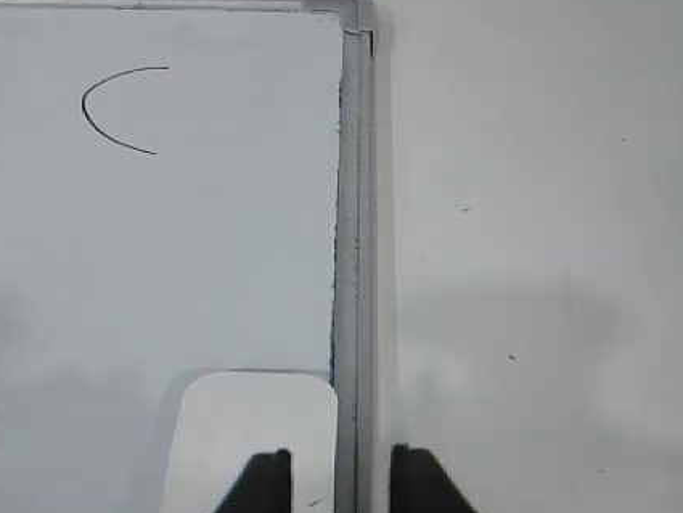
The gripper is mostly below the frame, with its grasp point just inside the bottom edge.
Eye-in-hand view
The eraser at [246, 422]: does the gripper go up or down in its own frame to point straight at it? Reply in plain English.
It's down in the gripper's frame.

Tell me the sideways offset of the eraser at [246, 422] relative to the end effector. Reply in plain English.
Estimate: 3.2cm to the left.

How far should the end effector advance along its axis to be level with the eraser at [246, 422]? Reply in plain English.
I'd say 16.7cm.

